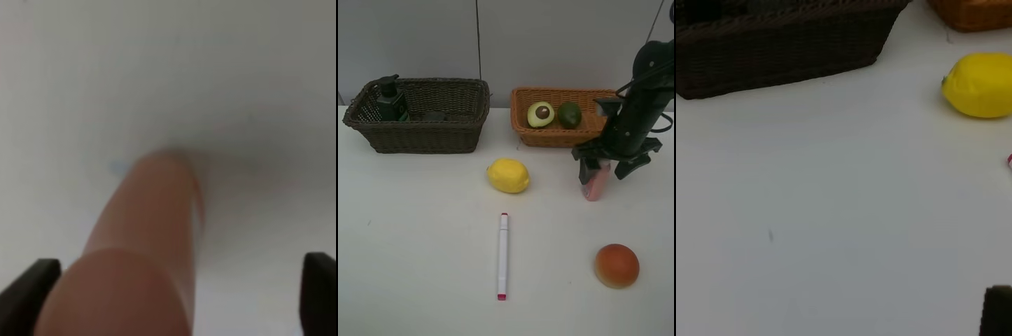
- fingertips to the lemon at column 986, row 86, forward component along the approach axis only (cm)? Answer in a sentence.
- In the pointing direction, the distance still to close between the jaws and the lemon at column 986, row 86 is 37.2 cm.
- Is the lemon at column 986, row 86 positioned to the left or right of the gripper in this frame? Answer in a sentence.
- Horizontally, the lemon at column 986, row 86 is offset from the gripper to the right.
